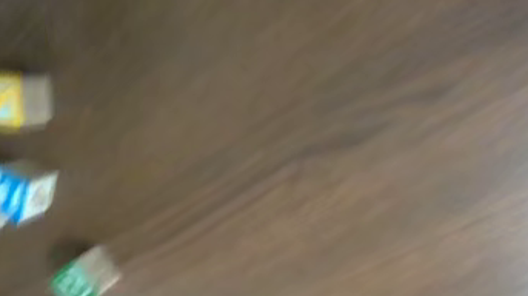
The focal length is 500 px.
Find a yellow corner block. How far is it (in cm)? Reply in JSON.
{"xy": [0, 85], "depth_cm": 31.8}
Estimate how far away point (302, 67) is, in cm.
28.8
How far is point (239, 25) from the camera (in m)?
0.291
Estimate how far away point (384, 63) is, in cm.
27.4
